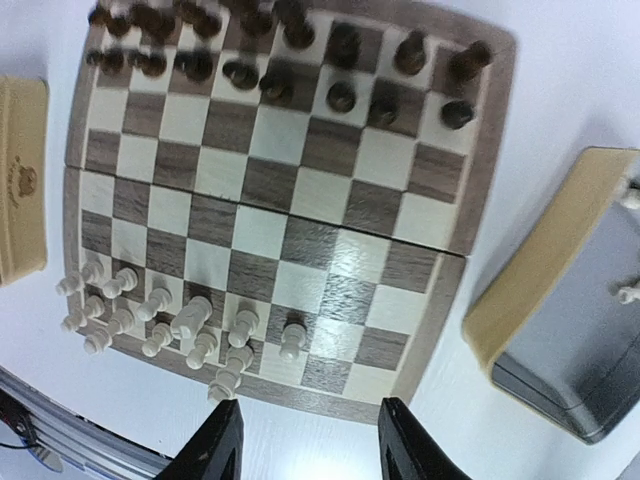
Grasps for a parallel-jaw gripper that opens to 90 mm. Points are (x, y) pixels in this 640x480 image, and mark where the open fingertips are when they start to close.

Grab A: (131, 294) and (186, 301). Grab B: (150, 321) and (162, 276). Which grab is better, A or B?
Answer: B

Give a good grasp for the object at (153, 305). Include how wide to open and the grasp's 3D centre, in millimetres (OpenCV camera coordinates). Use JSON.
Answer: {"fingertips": [[142, 299], [174, 299]], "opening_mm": 26, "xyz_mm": [-105, 40, 217]}

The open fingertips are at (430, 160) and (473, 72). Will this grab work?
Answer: No

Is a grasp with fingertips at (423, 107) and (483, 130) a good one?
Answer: Yes

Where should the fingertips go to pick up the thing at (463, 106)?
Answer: [[435, 107], [472, 123]]

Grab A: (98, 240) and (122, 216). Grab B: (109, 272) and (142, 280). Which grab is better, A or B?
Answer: B

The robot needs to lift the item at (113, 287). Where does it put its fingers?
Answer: [[108, 277], [144, 282]]

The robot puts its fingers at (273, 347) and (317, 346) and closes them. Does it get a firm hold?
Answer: Yes

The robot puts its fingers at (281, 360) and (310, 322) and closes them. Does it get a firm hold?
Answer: Yes

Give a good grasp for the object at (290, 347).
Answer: [[267, 332], [319, 347]]

